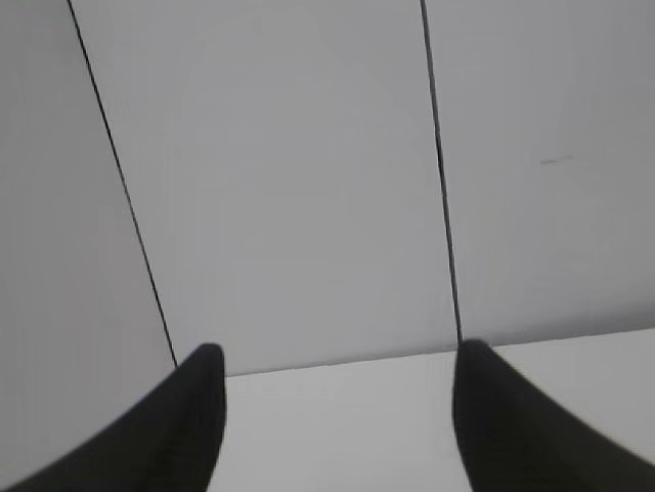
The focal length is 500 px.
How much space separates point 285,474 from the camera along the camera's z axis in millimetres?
480

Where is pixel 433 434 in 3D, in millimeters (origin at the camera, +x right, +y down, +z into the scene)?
(103, 198, 491)

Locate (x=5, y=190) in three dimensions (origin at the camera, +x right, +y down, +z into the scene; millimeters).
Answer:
(-283, -34, 447)

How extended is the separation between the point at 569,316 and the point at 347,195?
30.0 centimetres

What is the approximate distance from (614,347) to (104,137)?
0.62m

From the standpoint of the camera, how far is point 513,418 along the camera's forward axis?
0.09 m

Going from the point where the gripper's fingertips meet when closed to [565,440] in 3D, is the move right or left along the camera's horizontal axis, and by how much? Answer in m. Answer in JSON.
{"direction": "right", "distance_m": 0.034}

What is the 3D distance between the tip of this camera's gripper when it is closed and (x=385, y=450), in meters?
0.41

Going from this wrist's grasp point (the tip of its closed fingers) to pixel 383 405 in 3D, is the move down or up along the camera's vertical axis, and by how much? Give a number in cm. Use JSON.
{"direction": "down", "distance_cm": 15.5}

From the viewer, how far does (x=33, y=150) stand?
48.1cm

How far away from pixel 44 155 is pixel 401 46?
1.203 ft

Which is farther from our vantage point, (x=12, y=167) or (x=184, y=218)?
(x=184, y=218)

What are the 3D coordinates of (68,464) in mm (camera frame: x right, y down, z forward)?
(-37, 34, 73)

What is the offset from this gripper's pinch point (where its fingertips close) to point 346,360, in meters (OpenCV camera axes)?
(0.021, 0.132, 0.524)

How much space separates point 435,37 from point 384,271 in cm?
26.2

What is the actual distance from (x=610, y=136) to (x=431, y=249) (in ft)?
0.71

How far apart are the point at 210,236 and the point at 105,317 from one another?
14.4 cm

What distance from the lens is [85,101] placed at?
55.6 cm

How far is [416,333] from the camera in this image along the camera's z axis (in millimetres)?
626

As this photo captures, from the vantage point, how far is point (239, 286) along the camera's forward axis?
2.056ft

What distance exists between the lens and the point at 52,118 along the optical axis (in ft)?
1.67

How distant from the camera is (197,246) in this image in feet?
2.01

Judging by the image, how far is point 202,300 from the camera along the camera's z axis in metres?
0.64
